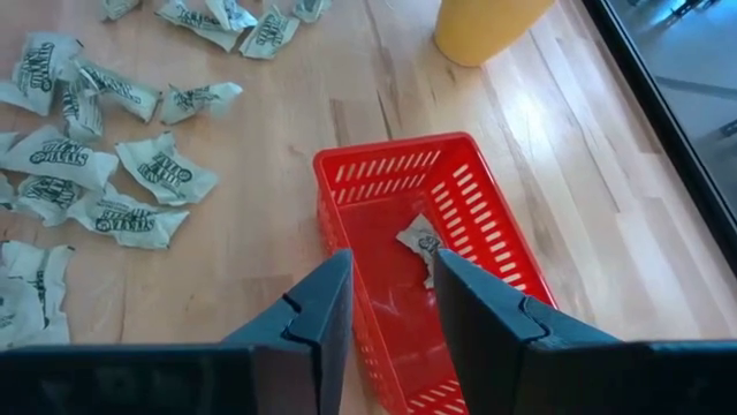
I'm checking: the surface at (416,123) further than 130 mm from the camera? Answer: yes
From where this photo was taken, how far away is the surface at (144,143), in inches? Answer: 8.8 in
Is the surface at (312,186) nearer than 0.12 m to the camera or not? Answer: no
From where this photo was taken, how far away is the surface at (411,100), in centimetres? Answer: 32.3 cm
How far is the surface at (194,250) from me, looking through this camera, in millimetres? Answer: 212 mm
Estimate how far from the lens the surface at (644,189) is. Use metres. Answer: 0.386 m
